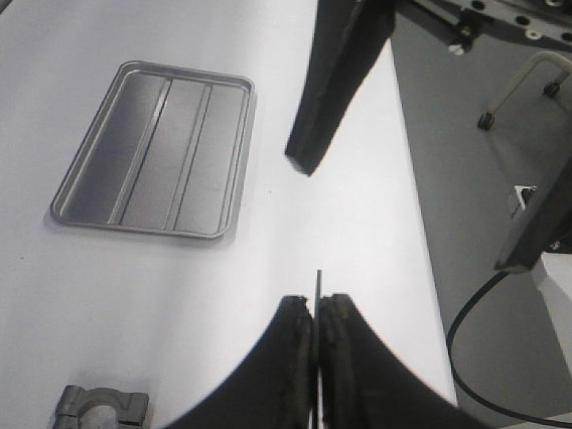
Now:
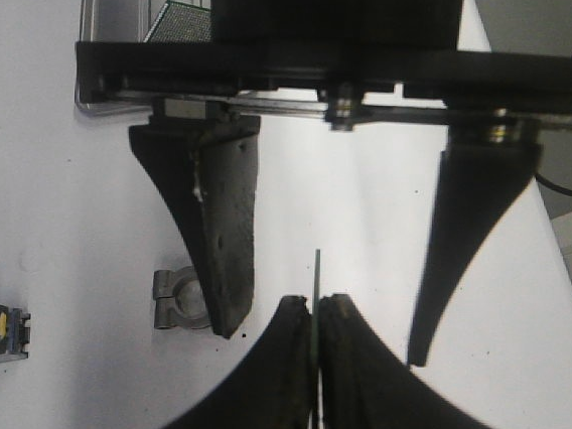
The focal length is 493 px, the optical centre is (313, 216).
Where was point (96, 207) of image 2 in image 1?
[31, 308]
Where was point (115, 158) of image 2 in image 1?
[68, 266]
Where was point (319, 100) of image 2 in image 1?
moved
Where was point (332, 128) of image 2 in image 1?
moved
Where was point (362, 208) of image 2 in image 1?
hidden
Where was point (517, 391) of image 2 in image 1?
out of view
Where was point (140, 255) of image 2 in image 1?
[57, 365]
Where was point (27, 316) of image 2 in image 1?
out of view
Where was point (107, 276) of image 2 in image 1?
[15, 380]
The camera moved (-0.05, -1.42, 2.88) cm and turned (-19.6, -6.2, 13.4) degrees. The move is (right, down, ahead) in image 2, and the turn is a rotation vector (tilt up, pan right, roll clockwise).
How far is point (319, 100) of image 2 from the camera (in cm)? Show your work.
Match in image 1: it moved, so can't triangulate
Depth: about 14.3 cm
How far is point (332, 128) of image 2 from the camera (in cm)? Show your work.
Match in image 1: it moved, so can't triangulate
Depth: about 13.3 cm
